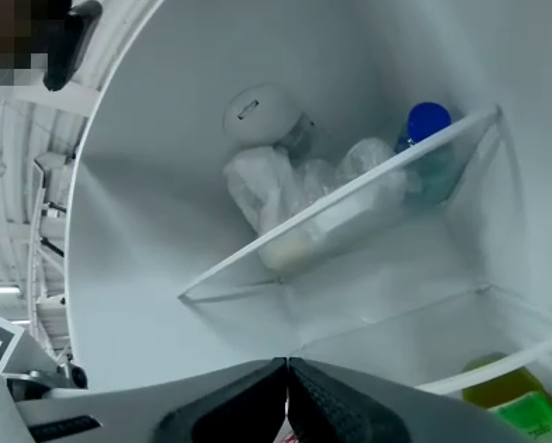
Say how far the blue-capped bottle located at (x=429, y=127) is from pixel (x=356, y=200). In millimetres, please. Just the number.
107

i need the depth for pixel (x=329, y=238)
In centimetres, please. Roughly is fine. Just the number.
29

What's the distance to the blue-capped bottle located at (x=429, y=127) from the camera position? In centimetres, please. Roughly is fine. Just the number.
17

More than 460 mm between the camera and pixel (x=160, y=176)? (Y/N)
N

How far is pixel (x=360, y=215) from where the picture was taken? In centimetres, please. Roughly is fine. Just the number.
24

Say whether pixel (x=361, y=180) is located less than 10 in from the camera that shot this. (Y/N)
Y

